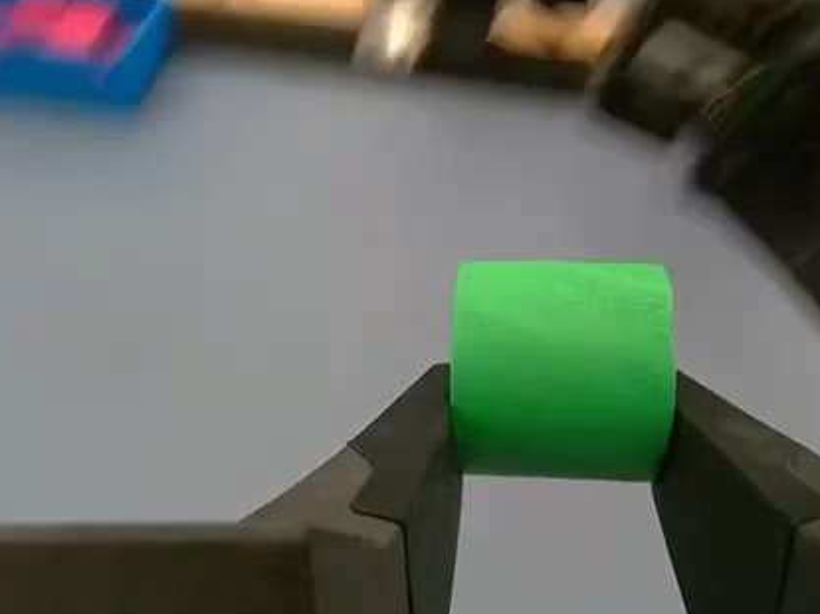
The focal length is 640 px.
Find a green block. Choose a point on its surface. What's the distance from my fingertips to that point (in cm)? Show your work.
Where the fingertips would meet: at (554, 405), depth ≈ 11.0 cm
Green block: at (561, 357), depth ≈ 8.7 cm
Forward = object depth - fingertip depth = 8.7 - 11.0 = -2.3 cm
Right of the fingertips ≈ -0.1 cm
Down from the fingertips ≈ -1.0 cm
Total distance = √(forward² + right² + down²) = √((-2.3)² + (-0.1)² + (-1.0)²) = 2.5 cm
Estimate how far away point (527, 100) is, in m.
0.519
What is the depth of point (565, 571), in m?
0.278
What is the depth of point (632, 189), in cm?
46.6
